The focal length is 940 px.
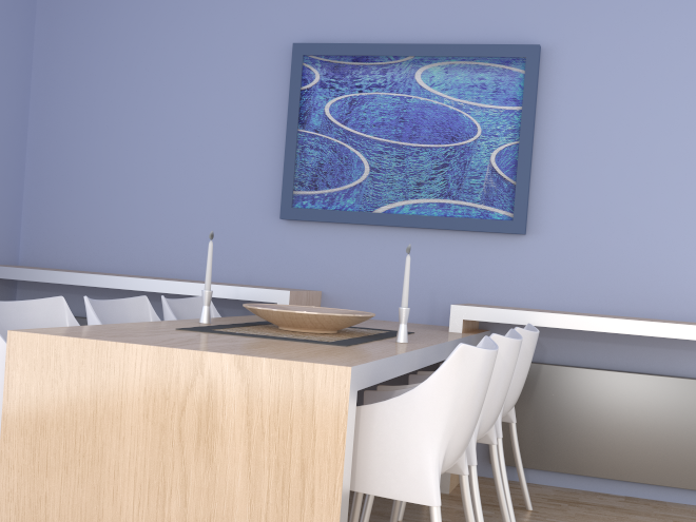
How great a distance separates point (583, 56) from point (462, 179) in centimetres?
81

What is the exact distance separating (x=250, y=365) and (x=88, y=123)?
3.26 meters

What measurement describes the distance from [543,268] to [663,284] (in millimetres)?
556

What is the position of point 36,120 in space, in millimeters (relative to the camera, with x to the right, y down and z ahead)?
(-1760, -791, 5346)

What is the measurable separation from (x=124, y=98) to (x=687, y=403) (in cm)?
331

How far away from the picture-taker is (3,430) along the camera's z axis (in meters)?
2.61

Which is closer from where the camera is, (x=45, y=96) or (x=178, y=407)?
(x=178, y=407)

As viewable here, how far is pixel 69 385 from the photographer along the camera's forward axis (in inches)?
100

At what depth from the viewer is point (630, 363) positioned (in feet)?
14.3

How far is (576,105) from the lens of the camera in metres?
4.47

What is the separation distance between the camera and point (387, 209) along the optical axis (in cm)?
465

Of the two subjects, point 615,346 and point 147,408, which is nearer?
point 147,408

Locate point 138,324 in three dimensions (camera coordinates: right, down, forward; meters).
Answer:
(-0.71, 0.22, 3.20)

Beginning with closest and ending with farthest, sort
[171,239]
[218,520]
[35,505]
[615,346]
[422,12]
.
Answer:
[218,520] → [35,505] → [615,346] → [422,12] → [171,239]

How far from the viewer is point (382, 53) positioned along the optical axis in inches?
184

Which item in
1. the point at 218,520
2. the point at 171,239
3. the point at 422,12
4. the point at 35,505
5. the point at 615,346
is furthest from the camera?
the point at 171,239

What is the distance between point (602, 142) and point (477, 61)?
718 millimetres

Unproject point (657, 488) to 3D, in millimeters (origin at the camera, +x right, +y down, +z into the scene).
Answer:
(1440, 1060, 4295)

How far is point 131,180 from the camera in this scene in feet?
16.9

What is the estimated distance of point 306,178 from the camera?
4.78 m

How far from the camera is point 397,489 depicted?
2.43 m

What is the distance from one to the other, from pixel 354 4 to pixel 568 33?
3.58 feet

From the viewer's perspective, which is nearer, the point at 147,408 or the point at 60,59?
the point at 147,408
